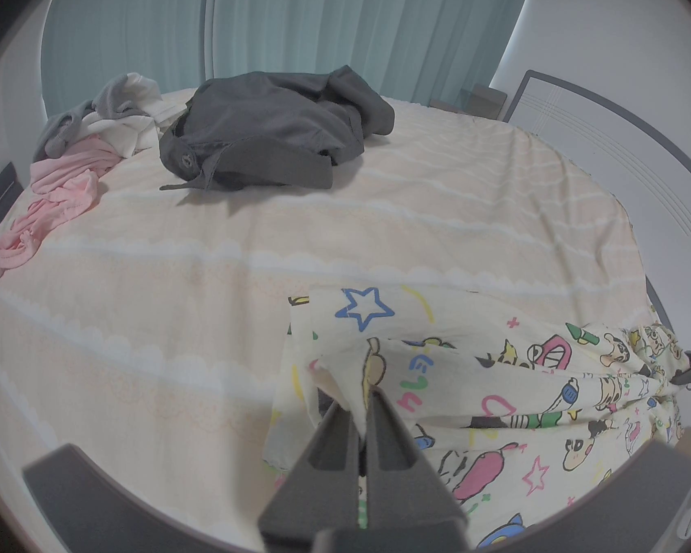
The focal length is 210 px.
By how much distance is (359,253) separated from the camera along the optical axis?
0.150 m

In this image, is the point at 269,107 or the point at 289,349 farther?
the point at 269,107

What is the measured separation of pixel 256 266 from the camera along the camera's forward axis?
13.2 cm

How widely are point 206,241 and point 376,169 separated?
20.1 cm

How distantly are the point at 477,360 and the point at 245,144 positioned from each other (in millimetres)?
198

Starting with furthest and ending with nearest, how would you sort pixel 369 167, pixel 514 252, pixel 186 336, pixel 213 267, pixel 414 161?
1. pixel 414 161
2. pixel 369 167
3. pixel 514 252
4. pixel 213 267
5. pixel 186 336

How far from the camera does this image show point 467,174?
294 mm

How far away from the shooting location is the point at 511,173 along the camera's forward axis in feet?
1.157

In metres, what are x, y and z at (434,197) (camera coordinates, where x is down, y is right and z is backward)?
(-0.091, 0.101, -0.221)

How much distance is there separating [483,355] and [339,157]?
17.9cm

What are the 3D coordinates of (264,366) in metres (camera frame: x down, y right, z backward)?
(0.044, -0.041, -0.096)

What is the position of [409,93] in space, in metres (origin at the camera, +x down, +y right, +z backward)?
(-1.164, 0.386, -1.040)

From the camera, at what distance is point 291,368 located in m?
0.098

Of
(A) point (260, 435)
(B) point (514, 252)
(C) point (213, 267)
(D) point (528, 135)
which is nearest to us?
(A) point (260, 435)

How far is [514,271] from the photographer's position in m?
0.167

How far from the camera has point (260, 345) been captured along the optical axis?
103mm

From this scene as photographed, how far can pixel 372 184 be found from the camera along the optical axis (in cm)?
21.4

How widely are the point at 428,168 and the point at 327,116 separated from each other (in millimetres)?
178

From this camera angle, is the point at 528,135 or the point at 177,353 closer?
the point at 177,353

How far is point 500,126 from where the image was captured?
540 mm

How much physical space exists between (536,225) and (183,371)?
1.363 feet

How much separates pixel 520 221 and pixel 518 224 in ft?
0.046

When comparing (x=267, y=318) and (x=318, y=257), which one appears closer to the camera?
(x=267, y=318)
